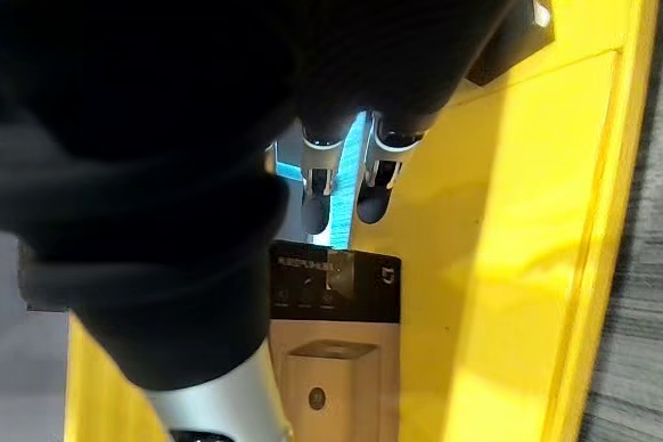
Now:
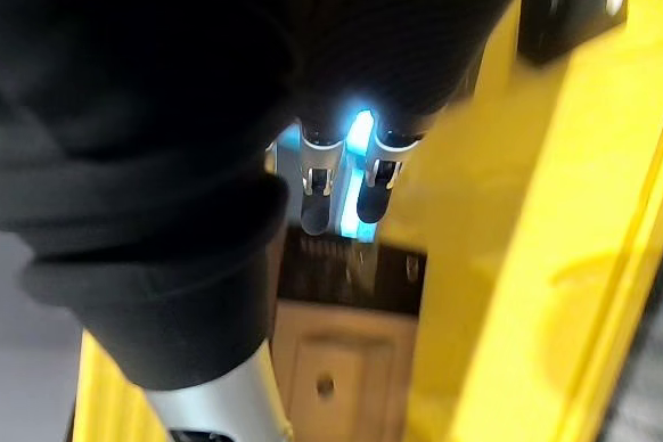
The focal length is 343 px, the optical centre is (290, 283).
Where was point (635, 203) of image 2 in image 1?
[587, 195]
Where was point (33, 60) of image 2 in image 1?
on the gripper
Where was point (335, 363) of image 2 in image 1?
[324, 376]
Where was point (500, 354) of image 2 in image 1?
[481, 350]
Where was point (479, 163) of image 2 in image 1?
[441, 171]
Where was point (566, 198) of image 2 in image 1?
[524, 197]
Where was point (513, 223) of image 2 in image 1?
[479, 224]
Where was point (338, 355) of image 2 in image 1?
[326, 367]
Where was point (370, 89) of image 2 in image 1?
on the gripper
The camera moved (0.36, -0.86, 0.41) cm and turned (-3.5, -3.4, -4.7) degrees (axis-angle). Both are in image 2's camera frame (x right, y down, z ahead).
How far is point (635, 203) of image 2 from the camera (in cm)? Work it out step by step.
In image 1: (587, 195)
Lens distortion: too large to triangulate
Depth ≈ 34.6 cm
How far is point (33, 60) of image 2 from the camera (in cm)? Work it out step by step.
In image 1: it moves with the camera, so can't triangulate
Depth ≈ 3.7 cm
